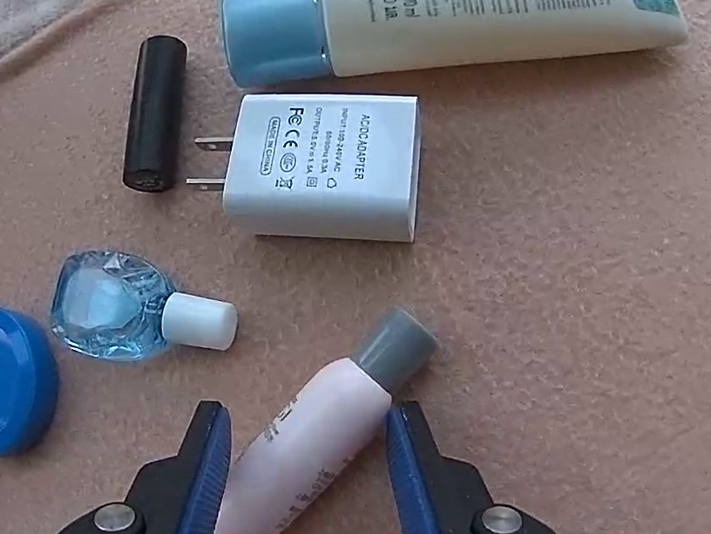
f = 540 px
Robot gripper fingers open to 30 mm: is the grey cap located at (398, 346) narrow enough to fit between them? yes
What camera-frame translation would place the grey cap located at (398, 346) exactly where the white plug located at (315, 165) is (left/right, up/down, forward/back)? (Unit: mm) left: 20, then up: 44, then forward: 3
